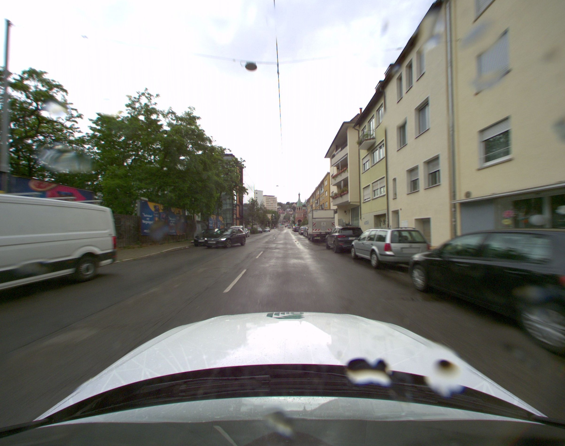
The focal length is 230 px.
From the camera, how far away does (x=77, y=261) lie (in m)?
6.30

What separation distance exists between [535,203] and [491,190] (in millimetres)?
1255

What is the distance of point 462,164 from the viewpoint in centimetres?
1006

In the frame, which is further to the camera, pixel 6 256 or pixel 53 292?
pixel 53 292

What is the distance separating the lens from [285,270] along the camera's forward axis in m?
7.91

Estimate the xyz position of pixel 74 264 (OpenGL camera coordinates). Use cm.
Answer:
(-567, -113, -617)

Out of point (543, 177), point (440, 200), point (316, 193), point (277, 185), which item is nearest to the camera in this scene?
point (543, 177)

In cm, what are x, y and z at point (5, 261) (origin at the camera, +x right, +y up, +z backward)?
(-575, -79, -471)

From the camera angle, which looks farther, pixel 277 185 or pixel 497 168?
pixel 277 185

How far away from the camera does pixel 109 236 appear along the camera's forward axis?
7528 mm

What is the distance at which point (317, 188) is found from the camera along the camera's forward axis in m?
75.7

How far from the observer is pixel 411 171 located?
14.3m

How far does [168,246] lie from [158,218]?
11.6ft

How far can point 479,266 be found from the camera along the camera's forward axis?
3673mm

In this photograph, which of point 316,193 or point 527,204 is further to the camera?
point 316,193

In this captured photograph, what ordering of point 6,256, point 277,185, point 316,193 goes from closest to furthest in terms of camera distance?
point 6,256 → point 277,185 → point 316,193

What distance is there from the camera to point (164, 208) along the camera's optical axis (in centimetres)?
1973

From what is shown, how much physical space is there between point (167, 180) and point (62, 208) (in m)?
14.0

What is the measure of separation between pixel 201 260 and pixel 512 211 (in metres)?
12.5

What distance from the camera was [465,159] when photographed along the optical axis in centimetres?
989

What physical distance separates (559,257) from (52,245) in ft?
31.1

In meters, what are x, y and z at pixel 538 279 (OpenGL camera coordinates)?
(3.17, -0.70, -2.82)

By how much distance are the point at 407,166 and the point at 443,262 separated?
1160 centimetres
